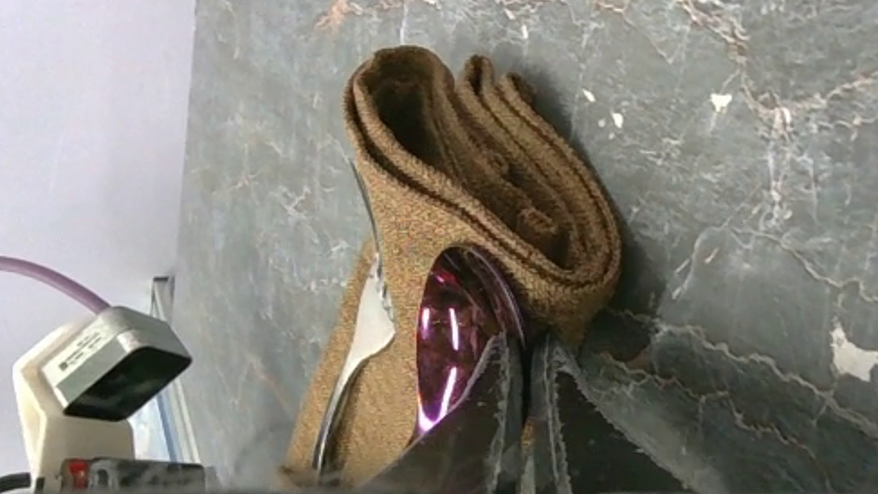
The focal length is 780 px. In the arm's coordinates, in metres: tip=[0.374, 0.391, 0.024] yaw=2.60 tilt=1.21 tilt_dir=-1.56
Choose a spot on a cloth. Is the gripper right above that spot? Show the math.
Cloth: at (476, 179)
Going straight down, the gripper lands at: (590, 348)
Offset right in the image ≈ -0.013 m
Offset up in the image ≈ 0.034 m
Image right, in the arm's axes = (cos(yaw), sin(yaw)) = (cos(2.60), sin(2.60)) = (-0.857, 0.516)
Image up, in the arm's axes = (-sin(yaw), cos(yaw)) = (-0.516, -0.857)
Move = offset right × image right + offset up × image up = -0.013 × (-0.857, 0.516) + 0.034 × (-0.516, -0.857) = (-0.006, -0.036) m
Goal = tip + move = (0.374, 0.391) + (-0.006, -0.036) = (0.368, 0.355) m
Distance to move = √((-0.006)² + (-0.036)²) = 0.036 m
Lined up (within 0.02 m)? 0.036 ≥ 0.02, so no
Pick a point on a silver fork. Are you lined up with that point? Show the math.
Silver fork: at (381, 338)
Going straight down, the gripper lands at: (590, 348)
Offset right in the image ≈ -0.081 m
Offset up in the image ≈ -0.002 m
Image right, in the arm's axes = (cos(yaw), sin(yaw)) = (cos(2.60), sin(2.60)) = (-0.857, 0.516)
Image up, in the arm's axes = (-sin(yaw), cos(yaw)) = (-0.516, -0.857)
Move = offset right × image right + offset up × image up = -0.081 × (-0.857, 0.516) + (-0.002) × (-0.516, -0.857) = (0.070, -0.040) m
Goal = tip + move = (0.374, 0.391) + (0.070, -0.040) = (0.444, 0.351) m
Distance to move = √(0.070² + (-0.040)²) = 0.081 m
Lined up (within 0.02 m)? 0.081 ≥ 0.02, so no
